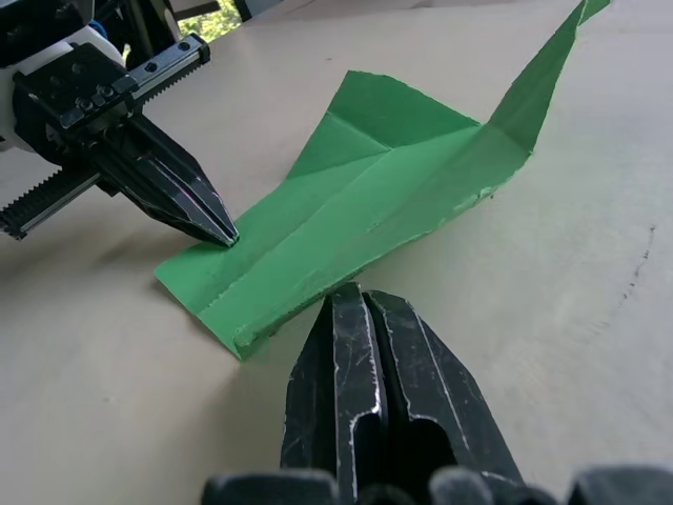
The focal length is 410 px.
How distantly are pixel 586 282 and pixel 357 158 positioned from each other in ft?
0.39

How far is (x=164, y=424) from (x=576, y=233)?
0.15 metres

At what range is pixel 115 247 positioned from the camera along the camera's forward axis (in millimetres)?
227

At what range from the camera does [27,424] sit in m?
0.15

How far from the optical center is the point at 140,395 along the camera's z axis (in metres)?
0.14

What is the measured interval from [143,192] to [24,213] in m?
0.05

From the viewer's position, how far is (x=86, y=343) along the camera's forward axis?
17.4cm

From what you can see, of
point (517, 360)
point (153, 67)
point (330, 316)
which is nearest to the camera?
point (330, 316)

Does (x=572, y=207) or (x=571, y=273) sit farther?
(x=572, y=207)

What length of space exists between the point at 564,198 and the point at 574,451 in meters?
0.09

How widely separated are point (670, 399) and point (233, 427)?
0.363ft

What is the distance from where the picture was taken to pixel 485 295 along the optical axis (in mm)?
126

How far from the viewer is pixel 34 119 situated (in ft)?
0.54

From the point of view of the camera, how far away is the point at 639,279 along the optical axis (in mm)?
113

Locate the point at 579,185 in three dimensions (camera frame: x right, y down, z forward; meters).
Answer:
(0.089, -0.024, 0.150)

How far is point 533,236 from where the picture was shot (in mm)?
137

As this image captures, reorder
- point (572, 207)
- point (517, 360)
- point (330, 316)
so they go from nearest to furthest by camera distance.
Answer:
point (330, 316) < point (517, 360) < point (572, 207)

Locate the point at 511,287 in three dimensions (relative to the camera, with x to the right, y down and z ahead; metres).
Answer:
(0.053, 0.011, 0.125)

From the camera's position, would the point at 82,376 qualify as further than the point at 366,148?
No

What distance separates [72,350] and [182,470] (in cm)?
9.3

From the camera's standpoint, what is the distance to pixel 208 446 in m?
0.12

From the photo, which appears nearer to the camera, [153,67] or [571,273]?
[571,273]

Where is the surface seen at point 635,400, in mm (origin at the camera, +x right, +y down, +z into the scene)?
(68, 34, 92)
